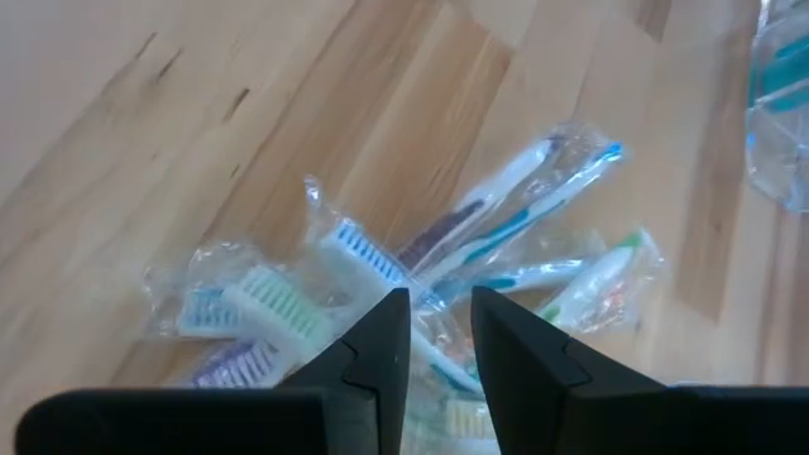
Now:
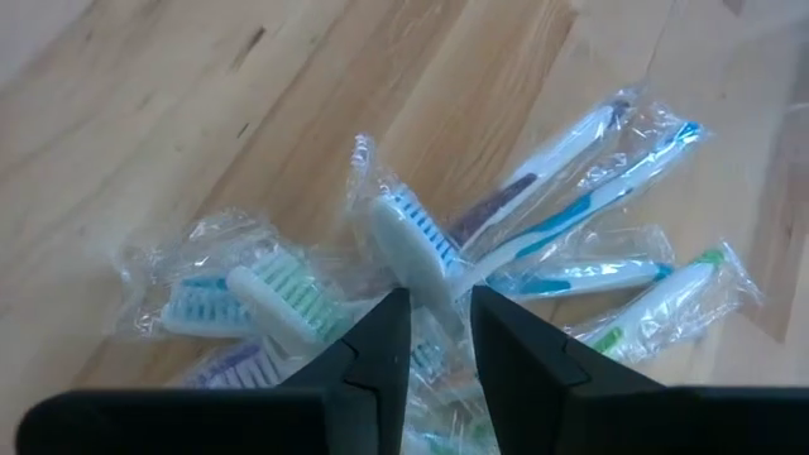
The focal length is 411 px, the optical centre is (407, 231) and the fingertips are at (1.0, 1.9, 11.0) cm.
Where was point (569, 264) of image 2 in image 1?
[515, 266]
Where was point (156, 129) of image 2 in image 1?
[164, 176]
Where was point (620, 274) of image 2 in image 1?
[561, 271]
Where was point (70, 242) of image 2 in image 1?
[102, 270]
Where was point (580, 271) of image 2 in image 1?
[525, 270]
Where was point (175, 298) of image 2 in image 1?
[186, 308]
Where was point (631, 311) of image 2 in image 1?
[566, 291]
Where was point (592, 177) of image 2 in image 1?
[532, 191]
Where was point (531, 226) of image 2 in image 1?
[480, 235]
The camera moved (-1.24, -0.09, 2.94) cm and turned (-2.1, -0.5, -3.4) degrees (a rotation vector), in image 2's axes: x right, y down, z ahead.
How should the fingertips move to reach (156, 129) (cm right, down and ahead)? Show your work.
In image 1: (164, 176)
Lens distortion: small
Corrected for the turn = (164, 176) rotated by (2.1, 0.5, 3.4) degrees = (171, 147)
Shift in y = 147 - 129 = 18 px
Pixels from centre = 147 - 231 = -84 px
Depth = (focal length * move down - pixels from centre * move ahead) / shift = (411 * (-0.09) - (-84) * 2.94) / 18 = (-36.99 - (-246.96)) / 18 = 209.97 / 18 = 11.7 cm
Right of the camera = (x - centre x) * depth / focal length = (156 - 407) * 11.7 / 411 = -7.1 cm
Down from the camera = (y - centre y) * depth / focal length = (129 - 231) * 11.7 / 411 = -2.9 cm
From the fingertips = (right, down, depth) - fingertips = (-7.1, -2.9, 11.7) - (1.0, 1.9, 11.0) = (-8.1, -4.8, 0.7) cm
Between the fingers? no
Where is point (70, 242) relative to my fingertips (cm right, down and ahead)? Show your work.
In image 1: (102, 270)
Lens distortion: small
Corrected for the turn = (102, 270) rotated by (2.1, 0.5, 3.4) degrees = (107, 237)
Shift in x = 107 - 70 = 37 px
Pixels from centre = 107 - 407 = -300 px
Depth = (focal length * move right - pixels from centre * move ahead) / shift = (411 * (-1.24) - (-300) * 2.94) / 37 = (-509.64 - (-882)) / 37 = 372.36 / 37 = 10.1 cm
Right of the camera = (x - centre x) * depth / focal length = (70 - 407) * 10.1 / 411 = -8.3 cm
Down from the camera = (y - centre y) * depth / focal length = (242 - 231) * 10.1 / 411 = 0.3 cm
From the fingertips = (right, down, depth) - fingertips = (-8.3, 0.3, 10.1) - (1.0, 1.9, 11.0) = (-9.3, -1.6, -0.9) cm
Between the fingers? no
